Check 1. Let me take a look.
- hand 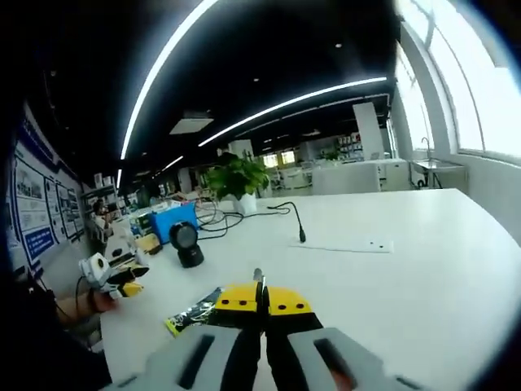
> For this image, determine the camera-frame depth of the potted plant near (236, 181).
The camera is 0.89 meters from the potted plant near (236, 181).
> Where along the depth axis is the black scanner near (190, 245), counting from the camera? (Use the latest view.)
That's 0.46 meters.
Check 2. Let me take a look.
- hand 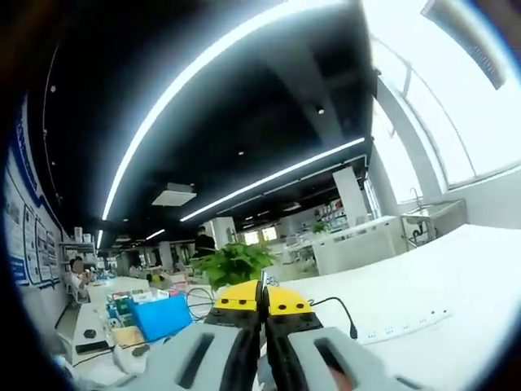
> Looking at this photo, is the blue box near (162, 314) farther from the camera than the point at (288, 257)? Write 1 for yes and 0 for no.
0
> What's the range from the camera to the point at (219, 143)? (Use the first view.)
The camera is 5.48 meters from the point at (219, 143).
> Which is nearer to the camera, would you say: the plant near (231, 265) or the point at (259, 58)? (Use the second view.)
It's the plant near (231, 265).
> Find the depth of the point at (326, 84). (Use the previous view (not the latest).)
Its depth is about 3.02 meters.
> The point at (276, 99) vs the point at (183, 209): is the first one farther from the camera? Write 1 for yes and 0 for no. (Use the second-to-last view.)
1
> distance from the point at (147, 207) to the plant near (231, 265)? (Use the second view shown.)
They're about 4.44 meters apart.
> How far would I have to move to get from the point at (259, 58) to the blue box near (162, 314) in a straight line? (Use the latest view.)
About 2.24 meters.
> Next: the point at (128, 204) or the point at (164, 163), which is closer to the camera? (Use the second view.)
I'd say the point at (164, 163).
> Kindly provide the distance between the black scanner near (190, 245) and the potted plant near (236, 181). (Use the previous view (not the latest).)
That's roughly 0.49 meters.
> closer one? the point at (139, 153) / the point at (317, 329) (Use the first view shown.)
Closer: the point at (317, 329)
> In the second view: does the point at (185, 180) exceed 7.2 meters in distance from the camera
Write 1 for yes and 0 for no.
0
